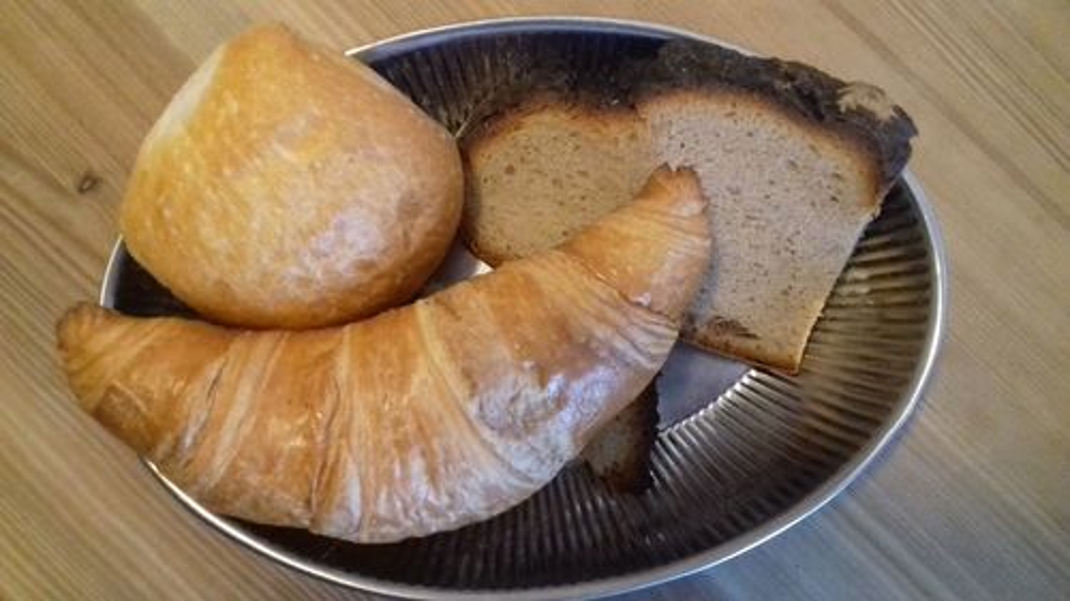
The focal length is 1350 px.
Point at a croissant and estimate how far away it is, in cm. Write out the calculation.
Position in the image: (405, 386)
Edges: (129, 443), (688, 302)
Apparent span = sqrt((688 - 129)^2 + (443 - 302)^2) = 577 px
Physical span: about 15.0 cm
Depth = focal length * physical span / apparent span = 1350 * 15.0 / 577 = 35.1 cm
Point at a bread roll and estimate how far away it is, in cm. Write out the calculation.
Position in the image: (289, 189)
Edges: (131, 185), (461, 193)
Apparent span = sqrt((461 - 131)^2 + (193 - 185)^2) = 330 px
Physical span: about 8.8 cm
Depth = focal length * physical span / apparent span = 1350 * 8.8 / 330 = 36.0 cm
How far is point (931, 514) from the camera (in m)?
0.407
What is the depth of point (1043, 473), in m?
0.407
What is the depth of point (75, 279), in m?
0.411
